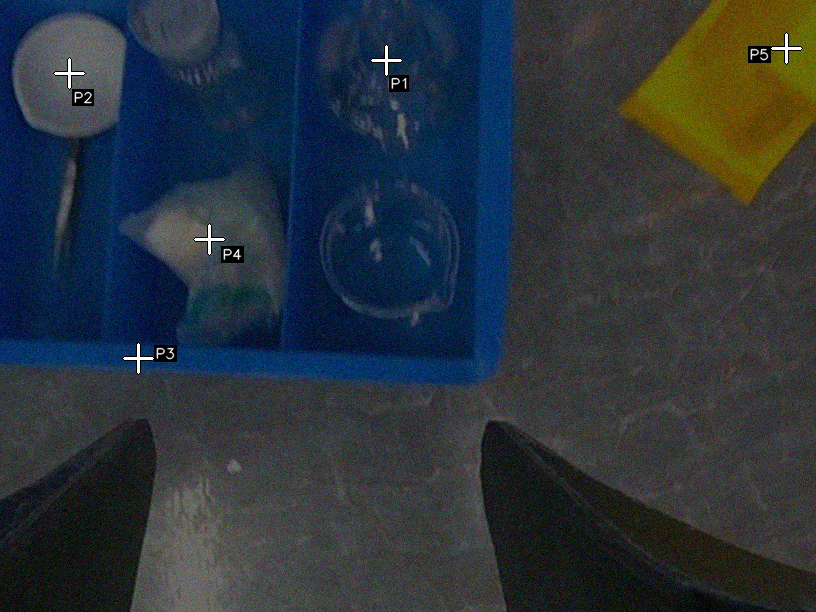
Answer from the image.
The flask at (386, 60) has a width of seven centimetres.
